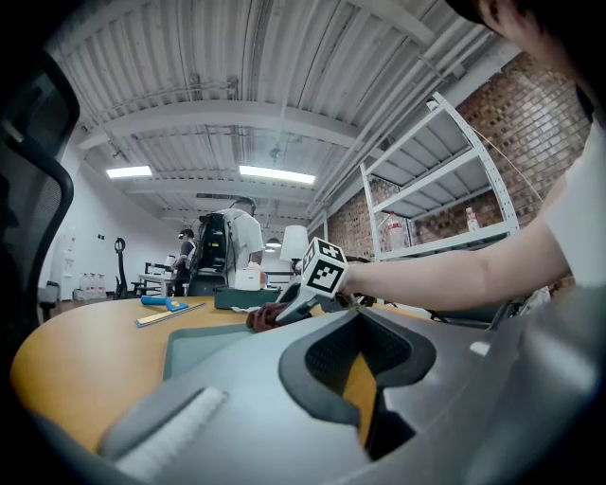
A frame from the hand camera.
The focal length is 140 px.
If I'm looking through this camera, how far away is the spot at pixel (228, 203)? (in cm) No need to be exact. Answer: ~381 cm
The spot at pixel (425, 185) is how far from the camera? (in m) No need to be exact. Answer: ~0.76 m
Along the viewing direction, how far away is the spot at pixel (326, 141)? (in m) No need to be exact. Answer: ~2.13 m
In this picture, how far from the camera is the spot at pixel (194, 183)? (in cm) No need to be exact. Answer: ~287 cm
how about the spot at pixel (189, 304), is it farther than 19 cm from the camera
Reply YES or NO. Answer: YES
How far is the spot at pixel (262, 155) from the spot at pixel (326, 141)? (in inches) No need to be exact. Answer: ~48 in
